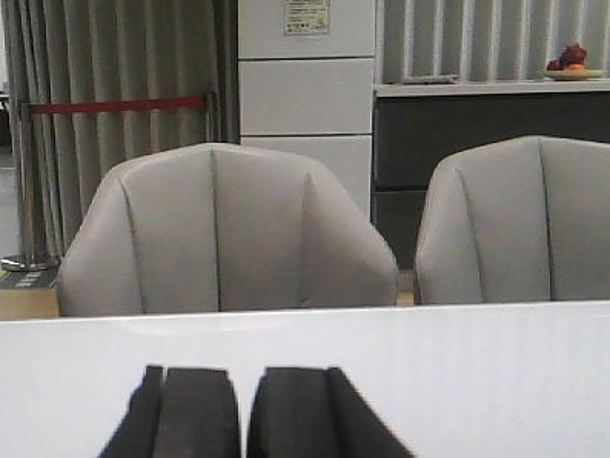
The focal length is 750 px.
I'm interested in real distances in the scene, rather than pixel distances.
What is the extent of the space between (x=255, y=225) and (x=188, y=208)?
10.7 centimetres

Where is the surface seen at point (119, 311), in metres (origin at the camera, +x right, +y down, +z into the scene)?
(-0.264, 0.117, 1.052)

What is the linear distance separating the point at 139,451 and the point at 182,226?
1066 mm

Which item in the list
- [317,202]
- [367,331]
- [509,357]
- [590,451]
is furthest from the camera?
[317,202]

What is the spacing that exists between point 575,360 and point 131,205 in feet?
2.125

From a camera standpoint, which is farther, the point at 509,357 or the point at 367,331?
the point at 367,331

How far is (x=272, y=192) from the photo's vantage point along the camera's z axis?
3.809 ft

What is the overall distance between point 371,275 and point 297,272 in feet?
0.396

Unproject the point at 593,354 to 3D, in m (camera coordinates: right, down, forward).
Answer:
(0.282, 0.123, 0.768)

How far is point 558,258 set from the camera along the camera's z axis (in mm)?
1236

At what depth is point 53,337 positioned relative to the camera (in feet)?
2.584

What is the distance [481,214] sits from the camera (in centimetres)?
120.6

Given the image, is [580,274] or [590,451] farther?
[580,274]

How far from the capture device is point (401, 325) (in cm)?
84.7

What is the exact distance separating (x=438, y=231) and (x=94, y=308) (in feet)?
1.693

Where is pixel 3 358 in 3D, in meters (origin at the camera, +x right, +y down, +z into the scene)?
(-0.299, 0.129, 0.727)

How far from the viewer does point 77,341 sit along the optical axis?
0.775 m

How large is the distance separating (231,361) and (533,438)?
0.940ft

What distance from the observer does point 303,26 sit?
124.82 inches

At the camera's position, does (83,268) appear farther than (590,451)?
Yes

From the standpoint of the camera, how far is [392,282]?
3.565 feet

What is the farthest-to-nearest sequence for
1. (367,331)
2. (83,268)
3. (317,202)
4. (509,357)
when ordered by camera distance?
1. (317,202)
2. (83,268)
3. (367,331)
4. (509,357)

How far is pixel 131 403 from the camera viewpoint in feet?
0.326
